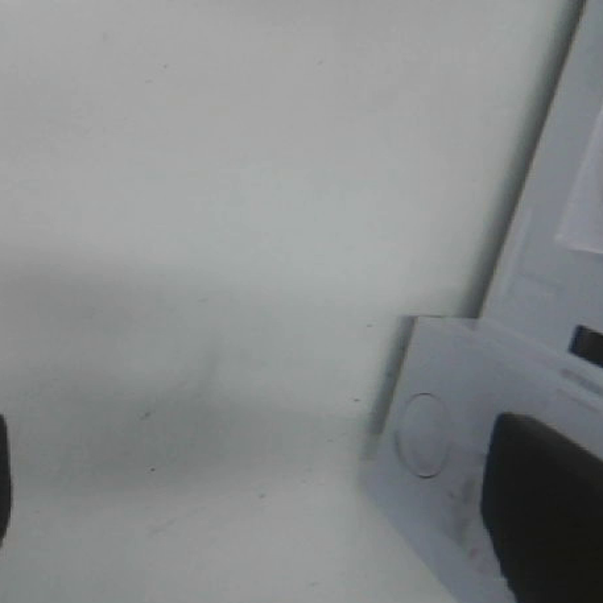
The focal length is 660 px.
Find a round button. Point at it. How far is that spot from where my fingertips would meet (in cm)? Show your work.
Where the fingertips would meet: at (251, 462), depth ≈ 12.0 cm
Round button: at (422, 436), depth ≈ 29.0 cm
Ahead = object depth - fingertip depth = 29.0 - 12.0 = 17.0 cm
Right of the fingertips ≈ 7.5 cm
Down from the fingertips ≈ 3.2 cm
Distance = √(ahead² + right² + down²) = √(17.0² + 7.5² + 3.2²) = 18.9 cm
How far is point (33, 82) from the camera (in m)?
0.24
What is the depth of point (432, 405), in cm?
28.8
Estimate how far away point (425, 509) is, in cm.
28.1
